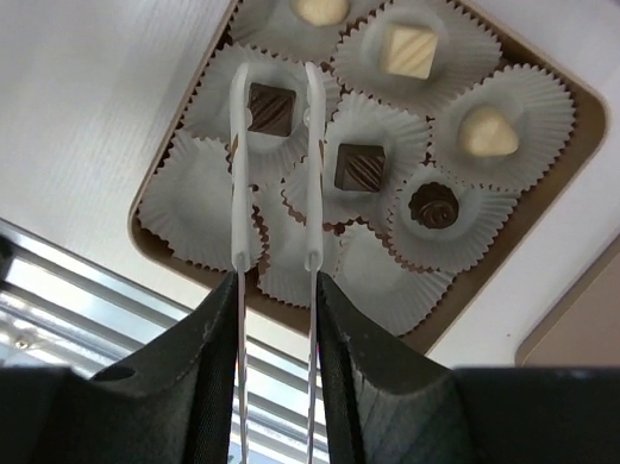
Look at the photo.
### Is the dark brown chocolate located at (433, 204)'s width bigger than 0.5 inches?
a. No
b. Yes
b.

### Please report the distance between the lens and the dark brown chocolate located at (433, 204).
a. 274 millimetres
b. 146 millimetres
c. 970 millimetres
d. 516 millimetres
a.

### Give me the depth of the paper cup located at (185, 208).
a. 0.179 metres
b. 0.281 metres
b.

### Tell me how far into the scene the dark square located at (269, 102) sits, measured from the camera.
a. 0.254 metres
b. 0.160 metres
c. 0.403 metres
a.

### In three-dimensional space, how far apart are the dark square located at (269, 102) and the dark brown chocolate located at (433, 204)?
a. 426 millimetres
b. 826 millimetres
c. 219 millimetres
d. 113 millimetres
d.

